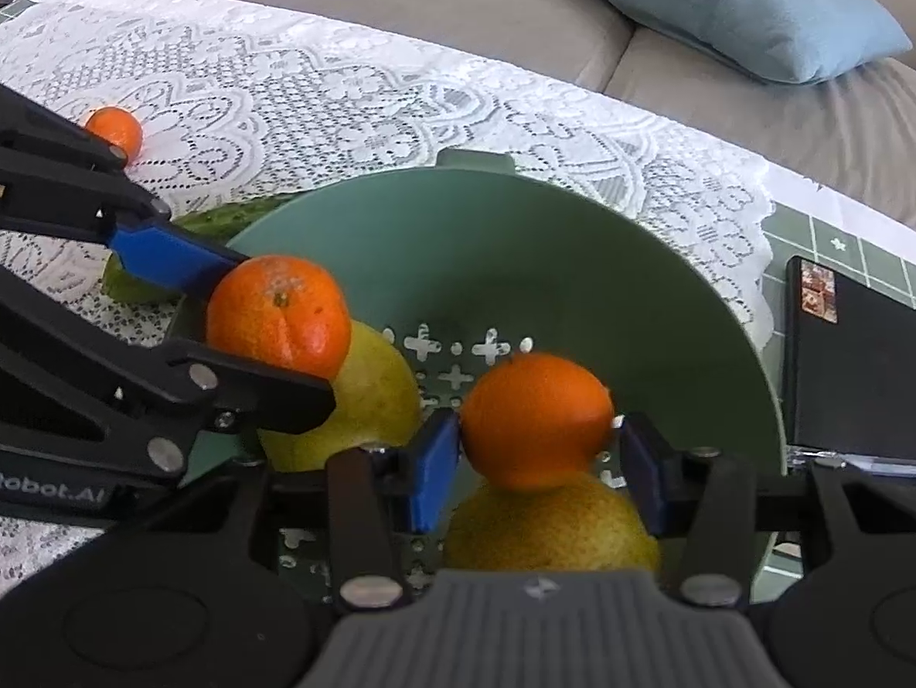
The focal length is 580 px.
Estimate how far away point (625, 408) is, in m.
0.244
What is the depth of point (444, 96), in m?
0.426
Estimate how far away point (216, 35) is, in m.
0.446
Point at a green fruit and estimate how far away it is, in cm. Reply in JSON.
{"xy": [377, 388], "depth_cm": 18.6}
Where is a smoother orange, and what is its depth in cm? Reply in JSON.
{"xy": [536, 420], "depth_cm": 13.3}
